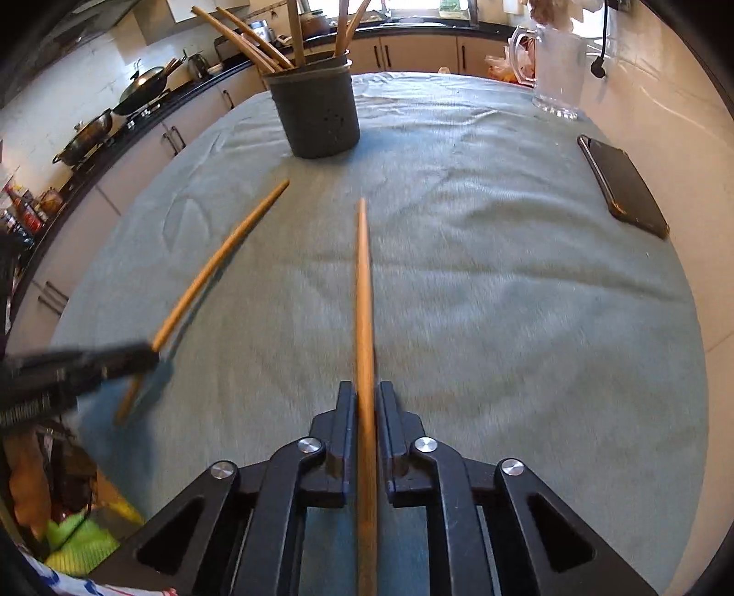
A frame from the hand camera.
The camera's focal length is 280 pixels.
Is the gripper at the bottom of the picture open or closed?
Closed on a wooden stick
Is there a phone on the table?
Yes, a phone is lying on the right side of the table.
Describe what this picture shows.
A black gripper holds a wooden stick over a cloth-covered table in a kitchen, with another stick, a dark cup of sticks, a clear mug and a phone also in view.
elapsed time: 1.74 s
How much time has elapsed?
The elapsed time is 1.74 s.
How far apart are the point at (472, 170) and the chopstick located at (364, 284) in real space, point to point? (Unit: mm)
146
